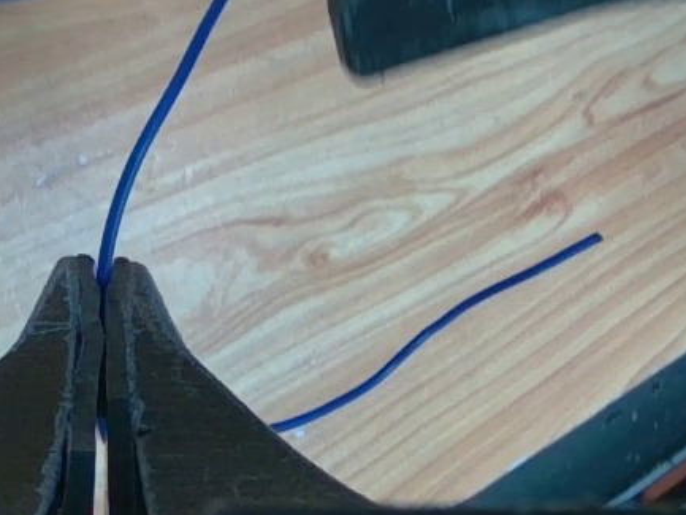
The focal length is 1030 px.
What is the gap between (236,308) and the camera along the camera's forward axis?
23.9cm

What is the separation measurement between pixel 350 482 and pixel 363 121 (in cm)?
8.7

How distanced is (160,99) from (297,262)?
0.051 m

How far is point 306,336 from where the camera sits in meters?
0.250

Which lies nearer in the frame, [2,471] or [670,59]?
[2,471]

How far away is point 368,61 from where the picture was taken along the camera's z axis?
0.382 ft

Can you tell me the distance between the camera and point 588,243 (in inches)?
11.70

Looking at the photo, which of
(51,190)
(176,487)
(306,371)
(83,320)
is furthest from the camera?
(306,371)

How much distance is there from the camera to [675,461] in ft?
1.101

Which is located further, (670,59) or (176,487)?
(670,59)

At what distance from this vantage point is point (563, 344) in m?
0.295

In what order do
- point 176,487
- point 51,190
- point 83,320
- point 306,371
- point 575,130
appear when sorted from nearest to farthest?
point 176,487 → point 83,320 → point 51,190 → point 306,371 → point 575,130

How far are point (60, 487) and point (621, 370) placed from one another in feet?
0.832

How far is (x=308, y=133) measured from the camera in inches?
9.75

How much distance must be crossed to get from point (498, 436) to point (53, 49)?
151mm

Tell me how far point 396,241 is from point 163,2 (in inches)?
3.28

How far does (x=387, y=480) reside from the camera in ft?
0.870

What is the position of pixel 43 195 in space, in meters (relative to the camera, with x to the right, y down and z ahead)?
(-0.064, -0.013, 0.212)

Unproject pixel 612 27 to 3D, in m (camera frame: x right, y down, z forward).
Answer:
(0.072, -0.064, 0.300)

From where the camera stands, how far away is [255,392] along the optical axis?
0.243 m

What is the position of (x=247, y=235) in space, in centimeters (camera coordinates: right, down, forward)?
(-2.3, -0.5, 24.0)

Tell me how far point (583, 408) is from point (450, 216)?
0.067 m

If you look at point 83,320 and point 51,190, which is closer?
point 83,320
